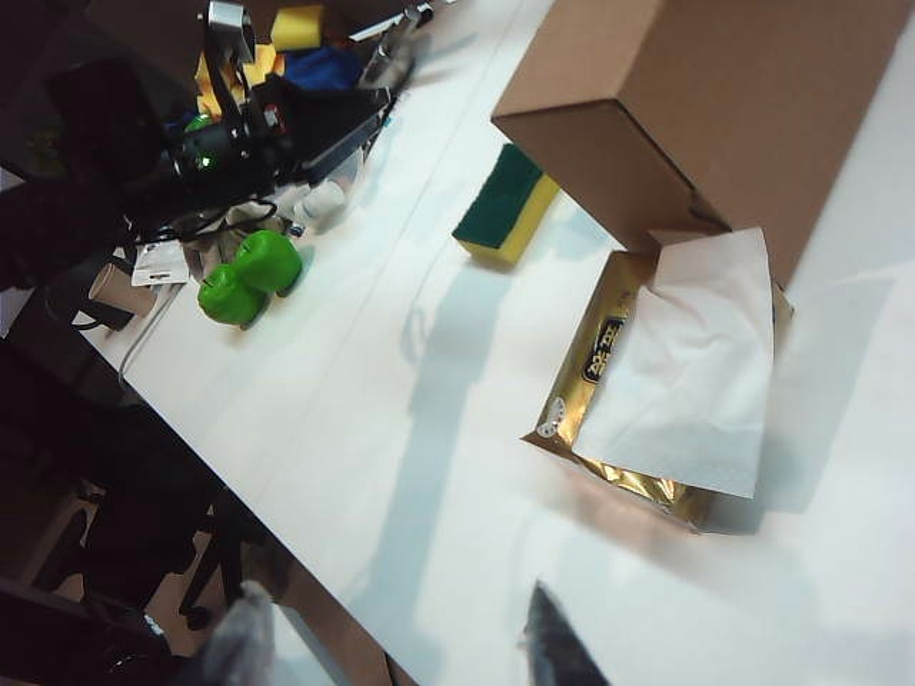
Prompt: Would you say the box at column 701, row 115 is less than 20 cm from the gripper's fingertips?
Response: No

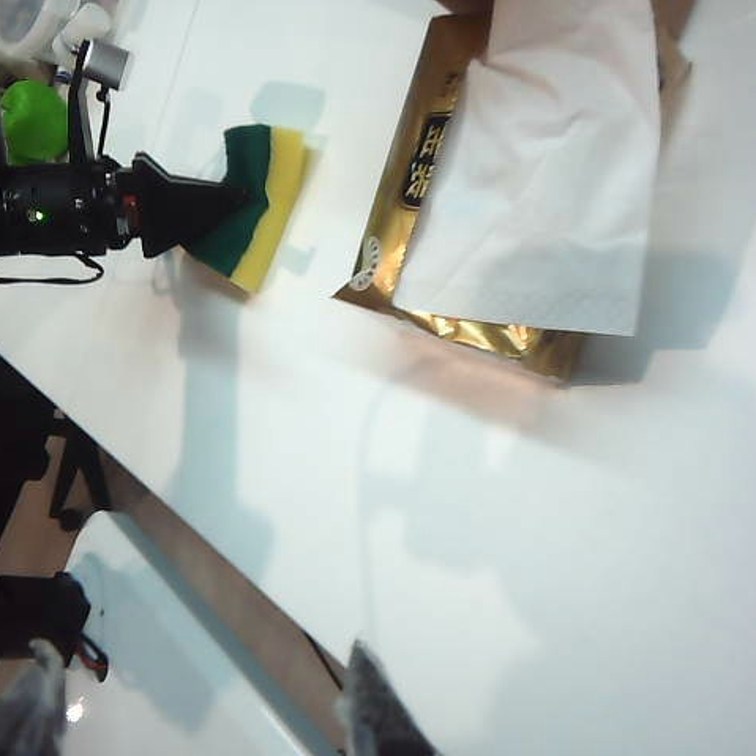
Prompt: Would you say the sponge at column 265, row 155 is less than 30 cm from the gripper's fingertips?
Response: No

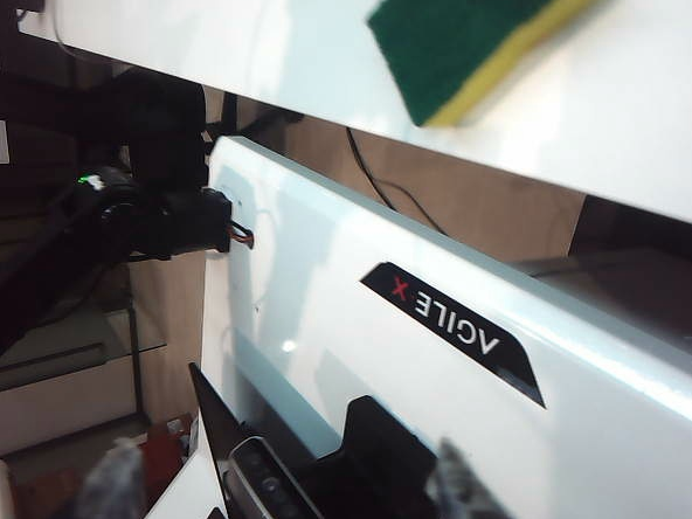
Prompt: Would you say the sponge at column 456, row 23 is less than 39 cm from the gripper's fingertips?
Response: Yes

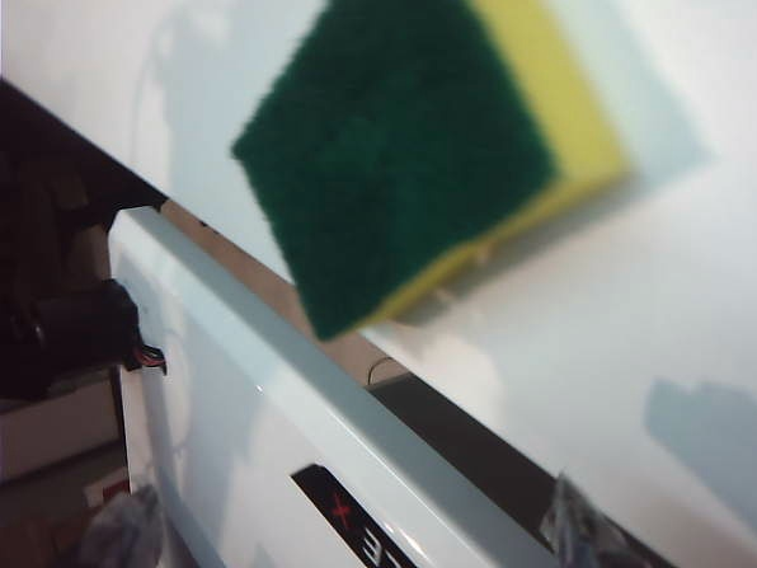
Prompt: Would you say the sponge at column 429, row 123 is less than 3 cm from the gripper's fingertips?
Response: No

